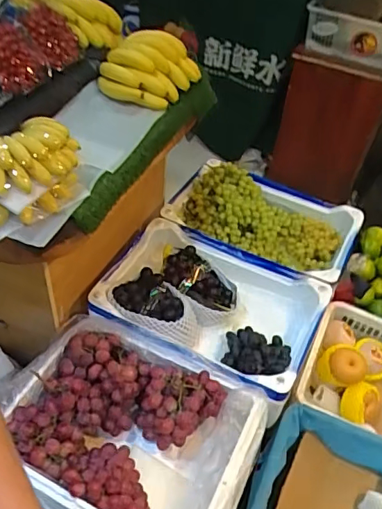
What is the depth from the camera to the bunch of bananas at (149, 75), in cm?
115.2
